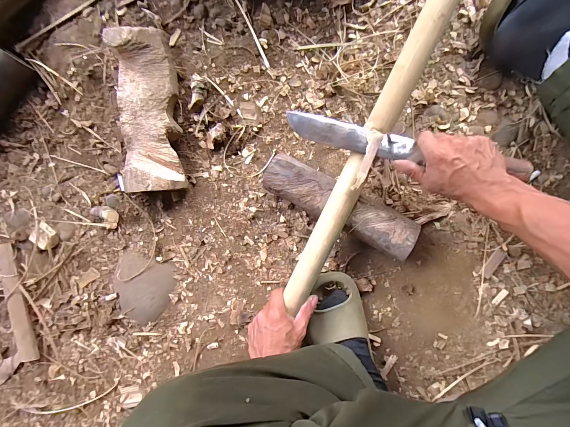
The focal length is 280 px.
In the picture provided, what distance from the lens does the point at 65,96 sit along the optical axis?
1.846 ft

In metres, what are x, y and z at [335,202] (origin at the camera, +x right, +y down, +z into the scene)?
(0.078, -0.017, 0.435)

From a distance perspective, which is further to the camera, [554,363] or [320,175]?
[320,175]

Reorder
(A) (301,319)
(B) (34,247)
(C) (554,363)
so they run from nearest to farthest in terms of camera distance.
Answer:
(C) (554,363) → (A) (301,319) → (B) (34,247)

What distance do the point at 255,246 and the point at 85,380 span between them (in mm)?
460

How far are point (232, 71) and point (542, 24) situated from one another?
1.579 ft

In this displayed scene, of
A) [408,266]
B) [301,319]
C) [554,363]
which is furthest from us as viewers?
[408,266]

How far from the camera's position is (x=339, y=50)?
0.502m

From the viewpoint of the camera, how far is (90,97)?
564 millimetres

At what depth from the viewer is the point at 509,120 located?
0.466 metres

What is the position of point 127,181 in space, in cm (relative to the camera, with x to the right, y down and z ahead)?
(-29.3, -6.0, 51.5)

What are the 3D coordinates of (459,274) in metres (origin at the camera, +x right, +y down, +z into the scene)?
(0.309, 0.109, 0.492)

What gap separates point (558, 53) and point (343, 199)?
1.161ft

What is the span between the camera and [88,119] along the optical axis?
564mm

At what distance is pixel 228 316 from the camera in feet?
1.779

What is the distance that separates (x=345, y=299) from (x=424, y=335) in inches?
6.55

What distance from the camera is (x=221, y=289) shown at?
1.806ft

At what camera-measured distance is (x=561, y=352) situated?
31.1 centimetres

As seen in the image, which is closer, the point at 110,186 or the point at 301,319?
the point at 301,319

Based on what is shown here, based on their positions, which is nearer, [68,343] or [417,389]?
[417,389]

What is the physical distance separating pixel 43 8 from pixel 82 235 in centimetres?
46.2

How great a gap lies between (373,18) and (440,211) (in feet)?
1.187

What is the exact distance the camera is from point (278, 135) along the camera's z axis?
1.757 feet
